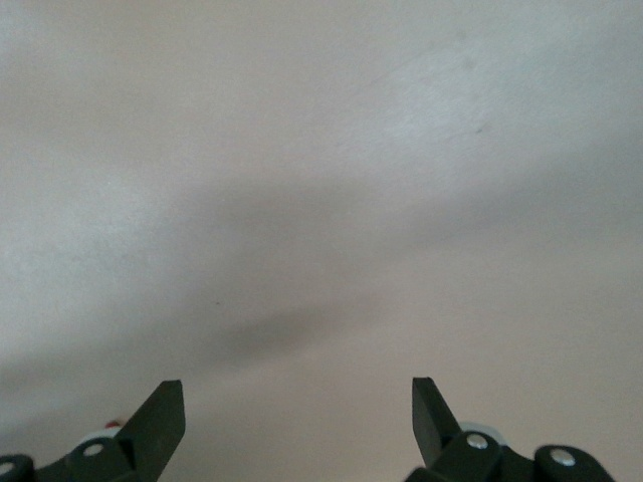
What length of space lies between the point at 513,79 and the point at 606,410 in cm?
29.1

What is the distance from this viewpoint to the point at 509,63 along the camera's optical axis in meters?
0.283

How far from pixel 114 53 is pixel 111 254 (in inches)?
6.19

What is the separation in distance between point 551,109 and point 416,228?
13.2cm

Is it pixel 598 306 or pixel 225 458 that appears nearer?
pixel 598 306

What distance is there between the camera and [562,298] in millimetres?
317

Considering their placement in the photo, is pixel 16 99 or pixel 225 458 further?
pixel 225 458

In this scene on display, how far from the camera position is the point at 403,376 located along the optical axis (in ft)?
1.101

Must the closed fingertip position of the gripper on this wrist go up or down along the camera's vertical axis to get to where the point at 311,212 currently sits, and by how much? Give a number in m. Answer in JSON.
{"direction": "up", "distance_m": 0.084}

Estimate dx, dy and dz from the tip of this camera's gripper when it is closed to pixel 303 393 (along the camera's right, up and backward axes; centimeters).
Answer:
(-0.7, -7.3, -17.9)

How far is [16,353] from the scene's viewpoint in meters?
0.344

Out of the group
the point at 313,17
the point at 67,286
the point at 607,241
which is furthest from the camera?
the point at 67,286

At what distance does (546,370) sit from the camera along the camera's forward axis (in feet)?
1.082

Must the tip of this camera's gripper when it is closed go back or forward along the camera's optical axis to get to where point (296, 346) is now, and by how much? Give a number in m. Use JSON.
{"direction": "forward", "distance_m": 0.170}

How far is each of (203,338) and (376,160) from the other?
0.209m

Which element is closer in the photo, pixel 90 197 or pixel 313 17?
pixel 313 17

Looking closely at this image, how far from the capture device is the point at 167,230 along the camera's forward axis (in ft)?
1.040

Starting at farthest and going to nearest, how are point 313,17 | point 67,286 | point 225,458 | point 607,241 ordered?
point 225,458, point 67,286, point 607,241, point 313,17

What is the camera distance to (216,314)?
13.01 inches

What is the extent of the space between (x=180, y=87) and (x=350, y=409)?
30.1 centimetres

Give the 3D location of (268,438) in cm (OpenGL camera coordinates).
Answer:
(-5.0, -17.9, -35.3)

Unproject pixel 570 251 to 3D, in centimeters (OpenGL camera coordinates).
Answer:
(19.7, -0.7, -30.8)

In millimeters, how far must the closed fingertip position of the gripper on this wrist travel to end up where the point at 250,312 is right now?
173

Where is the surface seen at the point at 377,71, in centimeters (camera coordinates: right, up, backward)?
(3.9, 12.7, -28.7)

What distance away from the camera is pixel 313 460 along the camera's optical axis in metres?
0.355

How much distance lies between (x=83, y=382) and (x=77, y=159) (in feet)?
0.650

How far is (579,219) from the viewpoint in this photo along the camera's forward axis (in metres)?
0.303
